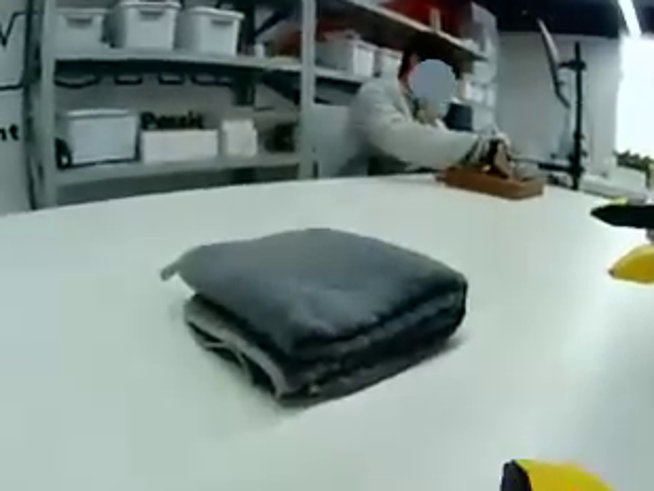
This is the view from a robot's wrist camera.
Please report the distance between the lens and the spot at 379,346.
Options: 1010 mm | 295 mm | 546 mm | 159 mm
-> 295 mm
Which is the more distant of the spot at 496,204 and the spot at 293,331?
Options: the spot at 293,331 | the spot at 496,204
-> the spot at 496,204
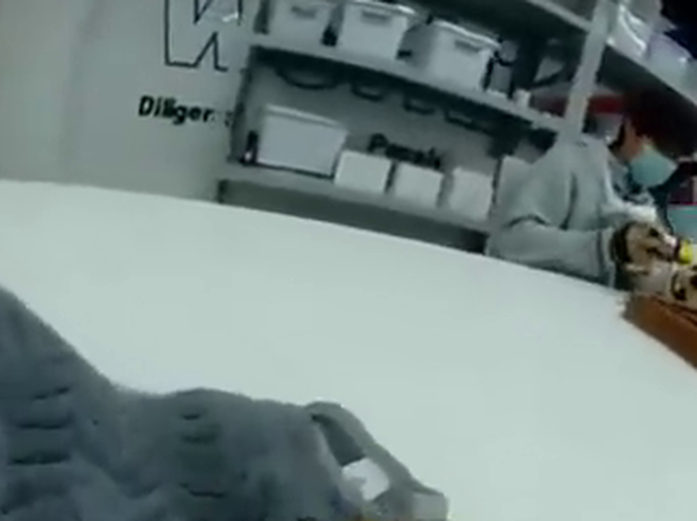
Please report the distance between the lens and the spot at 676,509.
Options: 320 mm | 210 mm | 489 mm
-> 210 mm
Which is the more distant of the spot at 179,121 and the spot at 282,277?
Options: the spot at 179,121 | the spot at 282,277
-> the spot at 179,121
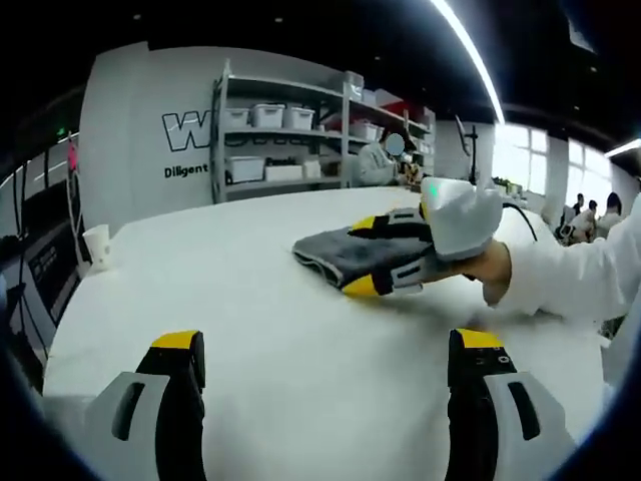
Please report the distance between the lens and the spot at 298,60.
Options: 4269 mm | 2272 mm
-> 2272 mm
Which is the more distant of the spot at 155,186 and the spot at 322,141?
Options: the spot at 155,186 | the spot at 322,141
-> the spot at 322,141
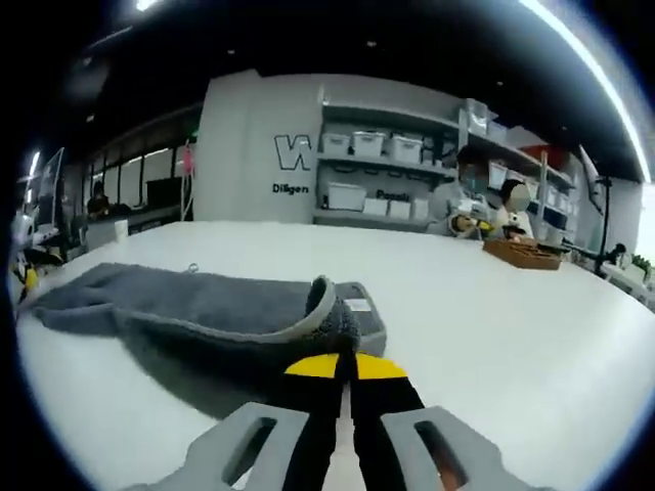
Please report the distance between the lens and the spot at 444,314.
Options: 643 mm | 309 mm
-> 309 mm
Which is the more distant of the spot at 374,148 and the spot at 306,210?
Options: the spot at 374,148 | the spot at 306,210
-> the spot at 306,210
